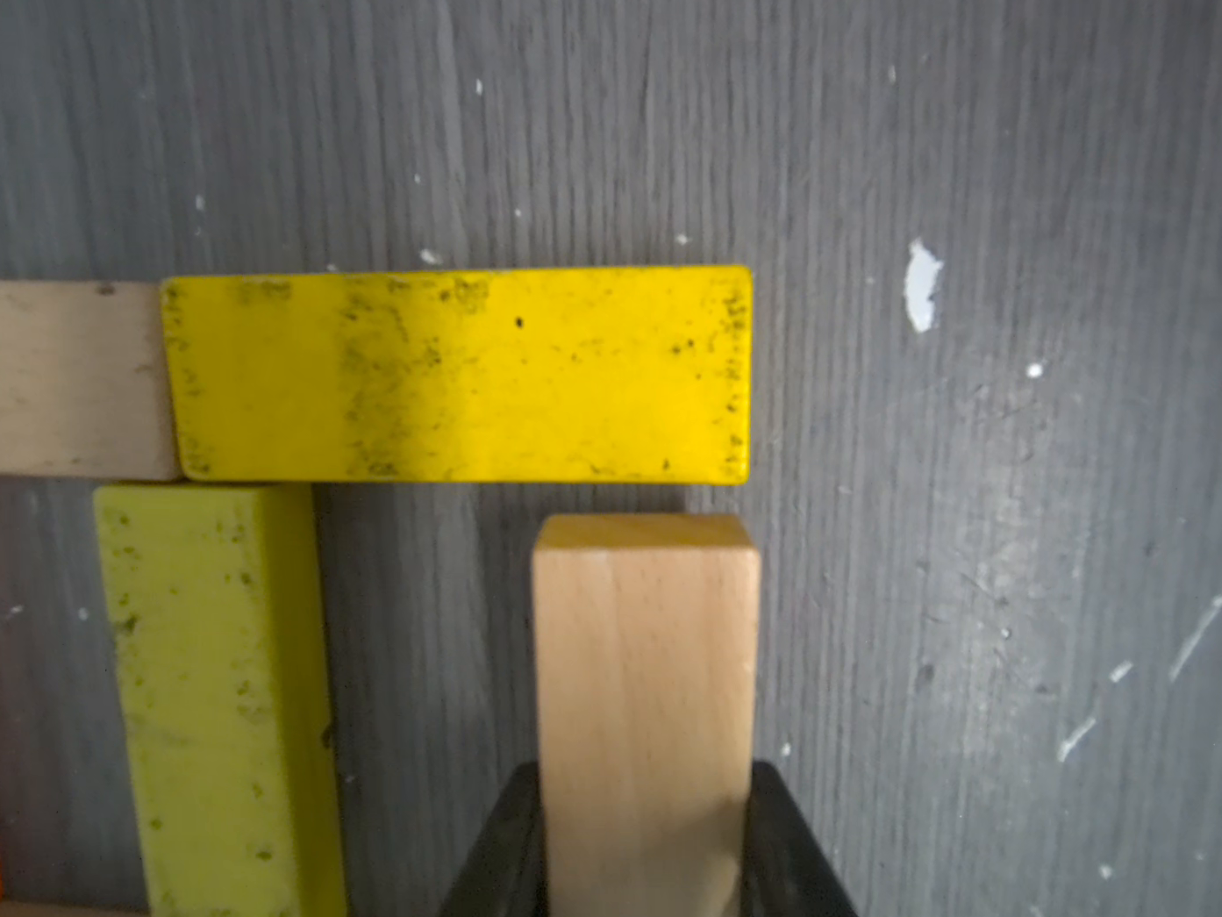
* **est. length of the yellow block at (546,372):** 9.0 cm
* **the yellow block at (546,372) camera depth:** 8.8 cm
